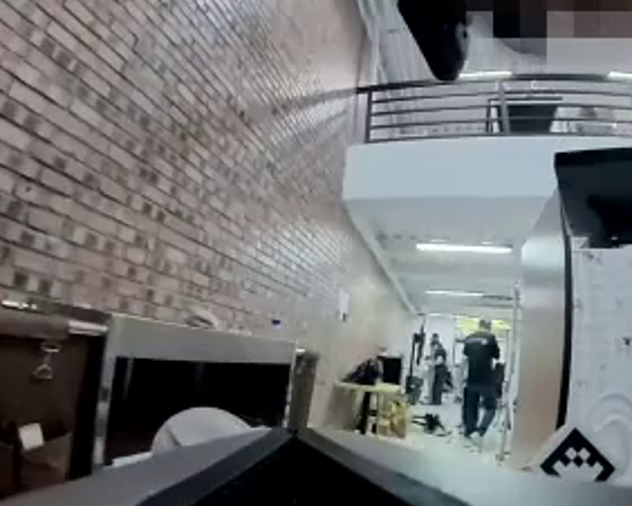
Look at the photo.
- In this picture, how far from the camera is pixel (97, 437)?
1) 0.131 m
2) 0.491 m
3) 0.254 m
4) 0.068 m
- 2
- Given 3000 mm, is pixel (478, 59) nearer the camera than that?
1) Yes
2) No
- 2
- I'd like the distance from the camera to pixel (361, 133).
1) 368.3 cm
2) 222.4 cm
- 1
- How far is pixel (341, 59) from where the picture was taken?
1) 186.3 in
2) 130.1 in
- 2
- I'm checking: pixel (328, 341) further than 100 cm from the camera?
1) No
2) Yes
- 2
